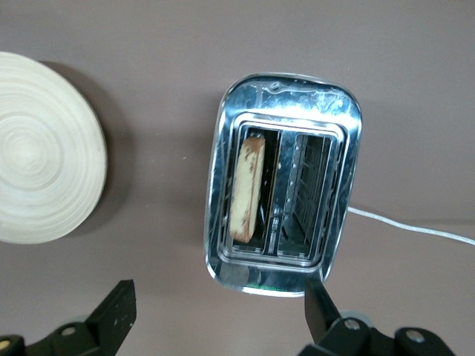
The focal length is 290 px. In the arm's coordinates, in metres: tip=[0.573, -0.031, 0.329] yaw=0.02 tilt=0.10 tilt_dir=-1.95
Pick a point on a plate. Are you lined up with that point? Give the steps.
Plate: pixel (53, 152)
Going straight down, the gripper lands at: (231, 214)
Error right in the image ≈ -0.306 m
Error up in the image ≈ 0.042 m
Image right, in the arm's axes = (cos(yaw), sin(yaw)) = (cos(0.02), sin(0.02)) = (1.000, 0.020)
Image up, in the arm's axes = (-sin(yaw), cos(yaw)) = (-0.020, 1.000)
Move = error right * image right + error up * image up = -0.306 * (1.000, 0.020) + 0.042 * (-0.020, 1.000) = (-0.307, 0.036) m
New position = tip + move = (0.573, -0.031) + (-0.307, 0.036) = (0.266, 0.005) m
Length of the move = sqrt((-0.307)^2 + 0.036^2) = 0.309 m
Lined up (within 0.02 m)? 0.309 >= 0.02, so no
